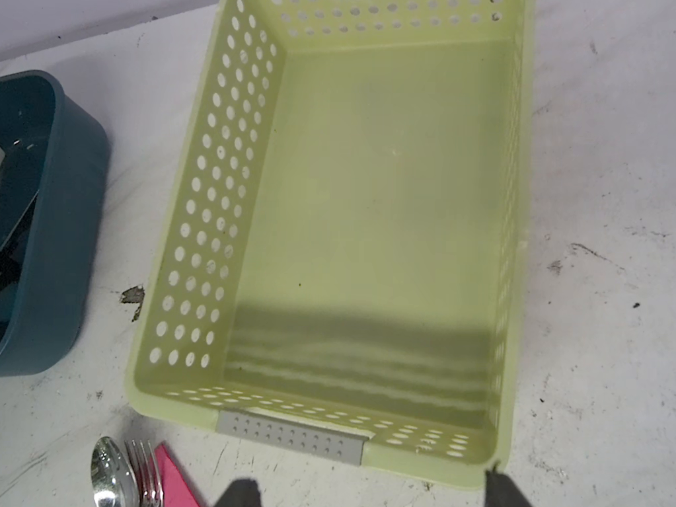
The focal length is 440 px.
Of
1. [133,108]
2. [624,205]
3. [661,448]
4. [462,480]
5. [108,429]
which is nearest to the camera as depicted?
[462,480]

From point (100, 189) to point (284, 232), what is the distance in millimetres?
192

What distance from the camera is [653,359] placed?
249 mm

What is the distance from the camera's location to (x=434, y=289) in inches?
11.73

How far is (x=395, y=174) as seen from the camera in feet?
1.076

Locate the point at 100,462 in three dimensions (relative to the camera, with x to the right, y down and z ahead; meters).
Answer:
(-0.164, 0.135, 0.323)

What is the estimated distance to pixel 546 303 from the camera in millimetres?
275

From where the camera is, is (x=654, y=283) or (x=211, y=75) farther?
(x=211, y=75)

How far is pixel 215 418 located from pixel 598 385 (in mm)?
218

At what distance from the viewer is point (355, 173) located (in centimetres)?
33.8

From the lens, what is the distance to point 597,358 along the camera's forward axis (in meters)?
0.258

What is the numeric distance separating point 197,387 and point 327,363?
0.087 metres

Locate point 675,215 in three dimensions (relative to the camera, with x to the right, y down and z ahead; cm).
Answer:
(20.9, -2.2, 26.2)

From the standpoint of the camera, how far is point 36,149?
1.518 feet

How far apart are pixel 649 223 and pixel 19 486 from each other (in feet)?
1.624

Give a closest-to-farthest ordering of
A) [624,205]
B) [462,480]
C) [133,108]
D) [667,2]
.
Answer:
[462,480] < [624,205] < [667,2] < [133,108]

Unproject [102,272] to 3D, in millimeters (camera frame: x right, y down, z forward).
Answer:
(-203, 15, 399)

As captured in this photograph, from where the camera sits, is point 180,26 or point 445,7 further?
point 180,26

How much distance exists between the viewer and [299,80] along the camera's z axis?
14.81 inches

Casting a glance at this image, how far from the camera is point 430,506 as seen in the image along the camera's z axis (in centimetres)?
26.9

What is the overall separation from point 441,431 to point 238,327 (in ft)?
0.530

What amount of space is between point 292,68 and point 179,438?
0.289 m
